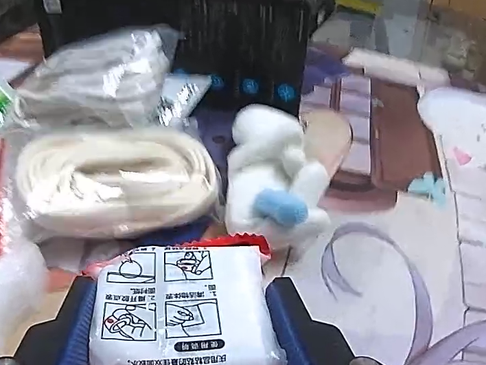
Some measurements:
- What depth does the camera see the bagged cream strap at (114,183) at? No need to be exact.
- Approximately 7 inches.
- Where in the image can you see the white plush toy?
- (272,170)
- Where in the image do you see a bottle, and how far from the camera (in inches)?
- I can't spot any bottle.
